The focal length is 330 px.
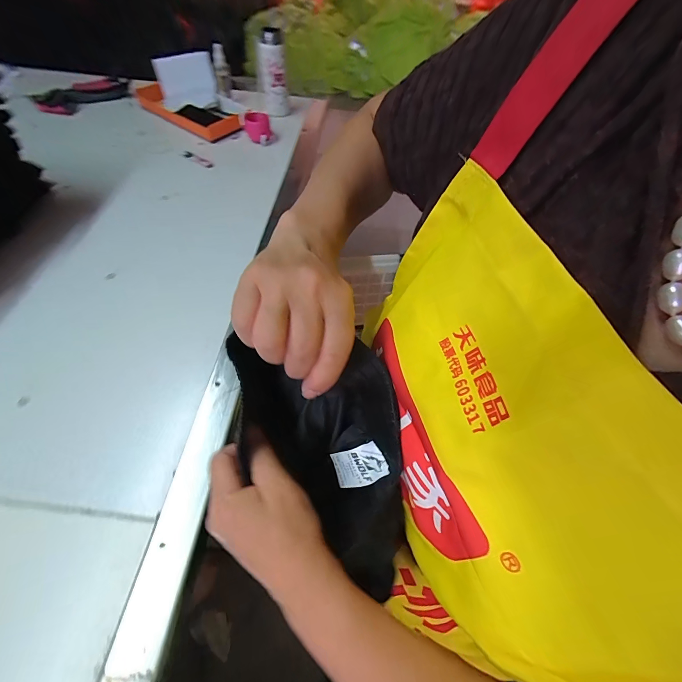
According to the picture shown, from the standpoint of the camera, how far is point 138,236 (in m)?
0.672

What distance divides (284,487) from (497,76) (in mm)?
296

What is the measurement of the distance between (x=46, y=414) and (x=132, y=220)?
1.356 feet

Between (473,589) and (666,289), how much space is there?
0.174m

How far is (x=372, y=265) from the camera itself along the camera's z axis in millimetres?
1276

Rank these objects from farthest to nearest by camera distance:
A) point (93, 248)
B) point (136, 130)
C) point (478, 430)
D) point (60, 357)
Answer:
point (136, 130) → point (93, 248) → point (60, 357) → point (478, 430)

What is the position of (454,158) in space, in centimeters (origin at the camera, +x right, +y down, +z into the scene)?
(8.3, -13.4, 23.9)

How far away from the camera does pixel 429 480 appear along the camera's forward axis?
0.680 ft

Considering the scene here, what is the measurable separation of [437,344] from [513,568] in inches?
4.71

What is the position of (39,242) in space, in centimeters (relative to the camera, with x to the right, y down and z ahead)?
(-55.8, -18.2, 60.3)

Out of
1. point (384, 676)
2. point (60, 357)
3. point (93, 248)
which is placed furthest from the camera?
point (93, 248)

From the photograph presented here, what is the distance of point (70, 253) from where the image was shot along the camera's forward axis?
0.562 metres

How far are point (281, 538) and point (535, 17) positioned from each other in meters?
0.340

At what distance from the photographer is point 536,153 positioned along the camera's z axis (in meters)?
0.175

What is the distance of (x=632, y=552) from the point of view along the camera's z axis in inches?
4.65

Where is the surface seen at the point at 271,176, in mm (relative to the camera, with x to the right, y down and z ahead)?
(-188, -442, 875)

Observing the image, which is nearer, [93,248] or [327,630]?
[327,630]

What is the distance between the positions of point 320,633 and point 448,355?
187 mm

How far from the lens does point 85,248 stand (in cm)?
58.6

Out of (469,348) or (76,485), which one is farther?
(76,485)

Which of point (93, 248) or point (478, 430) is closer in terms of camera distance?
point (478, 430)

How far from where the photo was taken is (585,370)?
5.05 inches

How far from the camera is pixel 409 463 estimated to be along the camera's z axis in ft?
0.721
